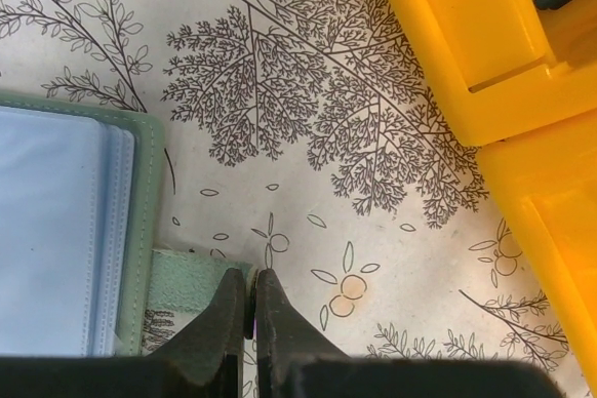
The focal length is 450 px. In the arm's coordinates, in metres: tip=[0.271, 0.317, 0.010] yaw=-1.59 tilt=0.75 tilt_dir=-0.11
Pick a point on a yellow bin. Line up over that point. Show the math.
Yellow bin: pixel (555, 81)
Going straight down, the gripper lands at: (250, 275)
Error right in the image ≈ 0.069 m
Error up in the image ≈ 0.056 m
Image right, in the arm's axes = (cos(yaw), sin(yaw)) = (cos(-1.59), sin(-1.59)) = (-0.019, -1.000)
Image up, in the arm's axes = (-sin(yaw), cos(yaw)) = (1.000, -0.019)
Move = error right · image right + error up · image up = 0.069 · (-0.019, -1.000) + 0.056 · (1.000, -0.019) = (0.055, -0.070) m
Target = tip + move = (0.271, 0.317) + (0.055, -0.070) = (0.326, 0.247) m
Length of the move = √(0.055² + (-0.070)²) = 0.089 m
Lined up before the move (within 0.02 m)? 0.089 ≥ 0.02, so no
